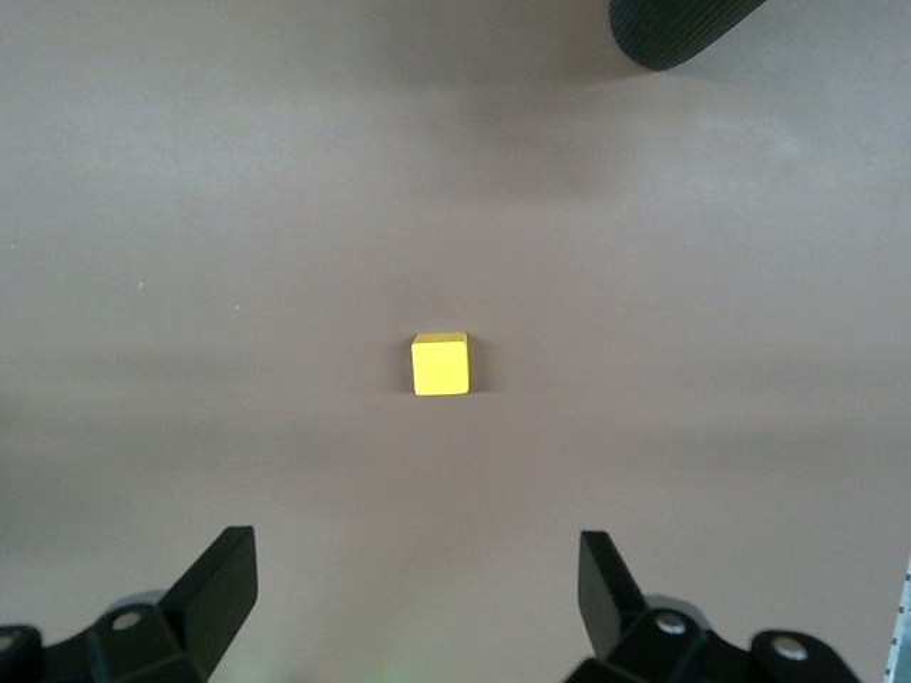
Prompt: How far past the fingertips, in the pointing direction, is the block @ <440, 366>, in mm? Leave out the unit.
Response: 344

